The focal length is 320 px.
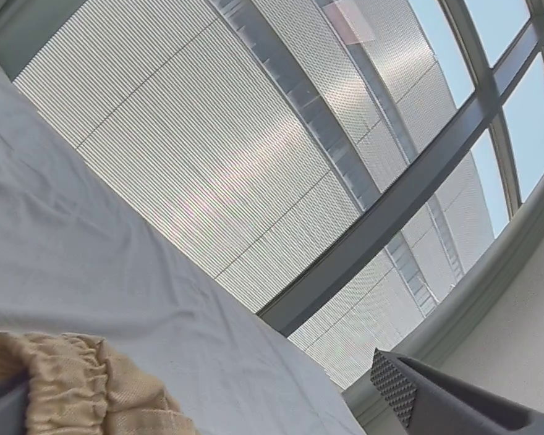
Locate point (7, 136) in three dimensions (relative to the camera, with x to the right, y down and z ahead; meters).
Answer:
(-0.469, -0.143, 0.440)

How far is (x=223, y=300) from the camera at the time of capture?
0.961 meters

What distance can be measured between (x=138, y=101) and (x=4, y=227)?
2.402ft

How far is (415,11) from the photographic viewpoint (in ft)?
4.094

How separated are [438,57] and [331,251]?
1.067m

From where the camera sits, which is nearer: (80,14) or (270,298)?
(80,14)

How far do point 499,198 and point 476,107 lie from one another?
2.180 ft

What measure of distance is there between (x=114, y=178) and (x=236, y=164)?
0.425 metres

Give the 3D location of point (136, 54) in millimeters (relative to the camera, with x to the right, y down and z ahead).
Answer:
(-405, -506, 854)

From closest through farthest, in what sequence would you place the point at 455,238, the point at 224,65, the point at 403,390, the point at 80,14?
the point at 403,390, the point at 80,14, the point at 224,65, the point at 455,238

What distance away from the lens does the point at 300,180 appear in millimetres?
1264

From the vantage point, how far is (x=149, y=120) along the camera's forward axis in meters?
0.941

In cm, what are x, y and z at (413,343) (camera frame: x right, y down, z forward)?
(78.4, 68.5, 165.8)

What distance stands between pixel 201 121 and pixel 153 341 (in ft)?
2.553

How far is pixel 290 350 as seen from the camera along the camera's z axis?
1.237 m

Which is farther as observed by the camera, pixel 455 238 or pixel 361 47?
pixel 455 238

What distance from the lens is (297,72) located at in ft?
3.634

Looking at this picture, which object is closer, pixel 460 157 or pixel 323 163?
pixel 323 163

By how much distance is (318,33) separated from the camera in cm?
109.3

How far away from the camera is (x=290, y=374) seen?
3.076 feet

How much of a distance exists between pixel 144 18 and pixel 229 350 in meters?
0.968

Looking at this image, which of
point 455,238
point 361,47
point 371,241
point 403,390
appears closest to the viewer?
point 403,390

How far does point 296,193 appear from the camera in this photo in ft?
4.193
